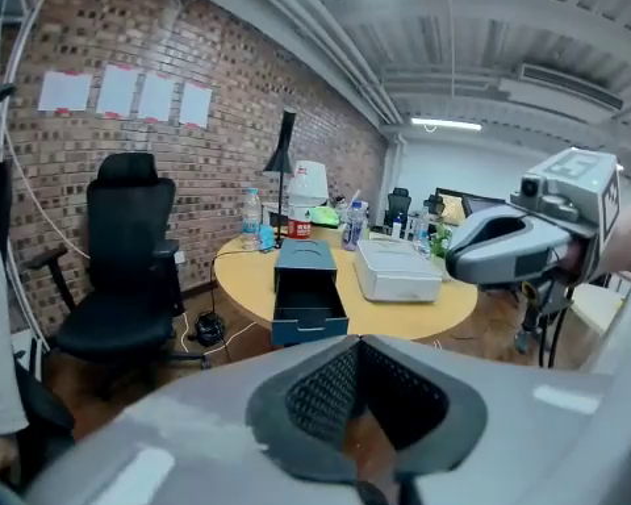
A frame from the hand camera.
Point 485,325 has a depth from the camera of 4.6 ft.
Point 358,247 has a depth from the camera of 2.1 ft.
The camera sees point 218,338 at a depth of 3.9 ft.
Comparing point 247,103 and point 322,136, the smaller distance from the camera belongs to point 247,103.
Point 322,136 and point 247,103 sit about 3.4 ft from each other.
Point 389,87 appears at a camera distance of 6.6 ft.
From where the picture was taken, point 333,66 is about 5.8 ft away.
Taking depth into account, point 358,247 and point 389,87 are 9.0 ft apart.
